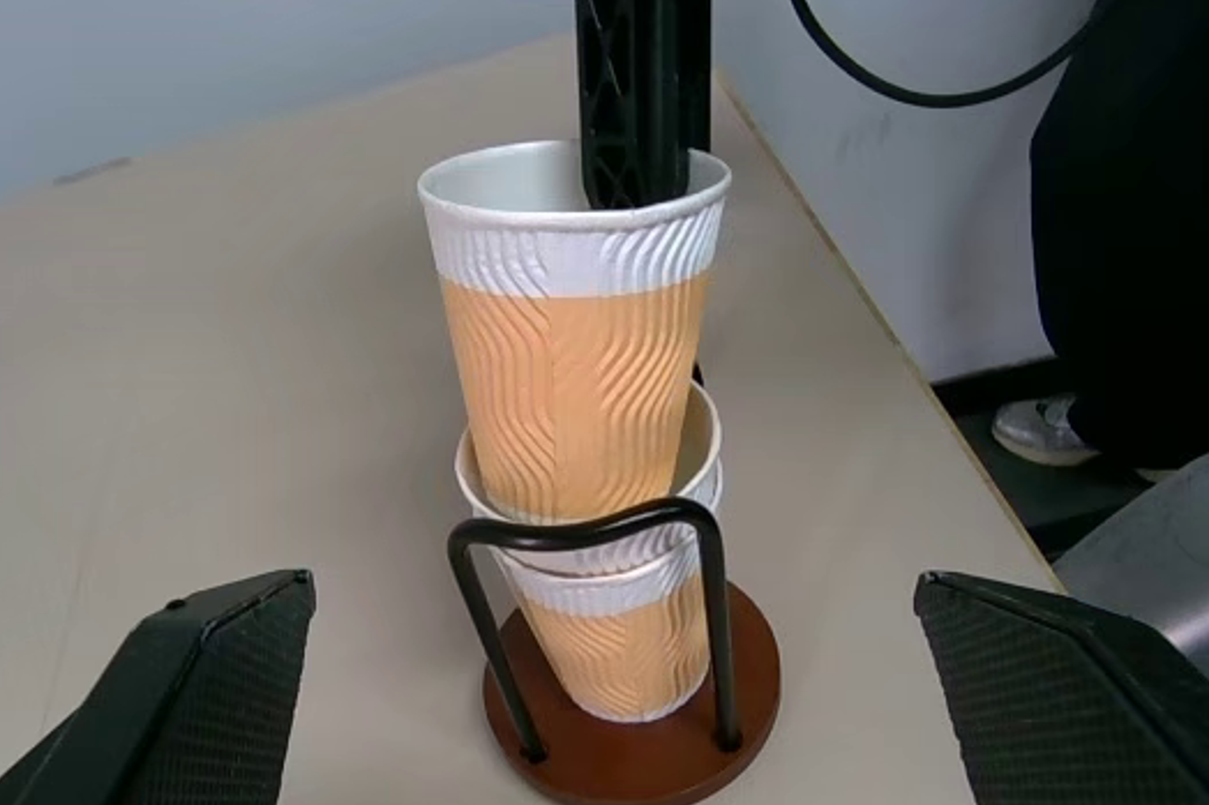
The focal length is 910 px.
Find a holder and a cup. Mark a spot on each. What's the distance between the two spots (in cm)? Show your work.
Holder: at (661, 766), depth: about 28.1 cm
Cup: at (573, 301), depth: about 18.6 cm
Offset across the image: about 12.5 cm
Depth offset = 28.1 - 18.6 = 9.5 cm
Total distance = sqrt(offset across the image^2 + depth offset^2) = sqrt(12.5^2 + 9.5^2) = 15.7 cm
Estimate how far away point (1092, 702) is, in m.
0.07
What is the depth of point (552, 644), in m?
0.27
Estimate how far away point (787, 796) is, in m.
0.28
